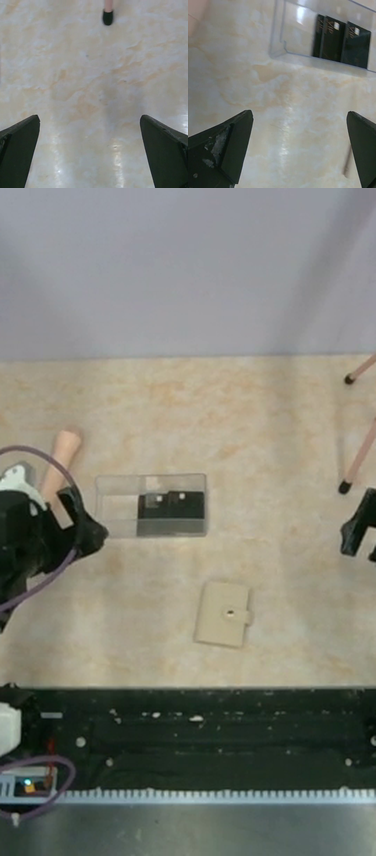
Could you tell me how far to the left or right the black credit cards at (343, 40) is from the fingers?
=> right: 7.8 centimeters
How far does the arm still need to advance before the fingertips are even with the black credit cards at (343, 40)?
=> 18.0 centimeters
